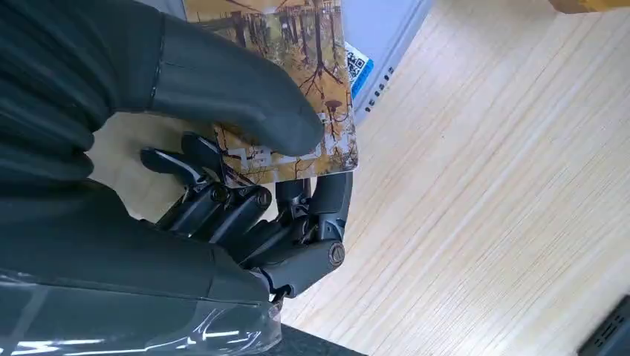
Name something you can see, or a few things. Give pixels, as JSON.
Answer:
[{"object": "card", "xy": [297, 45]}]

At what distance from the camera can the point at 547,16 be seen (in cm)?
19.9

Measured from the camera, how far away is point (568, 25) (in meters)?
0.203

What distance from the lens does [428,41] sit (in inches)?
7.55

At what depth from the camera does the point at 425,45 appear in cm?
19.2

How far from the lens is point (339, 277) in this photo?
0.241m

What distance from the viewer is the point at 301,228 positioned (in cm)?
13.6
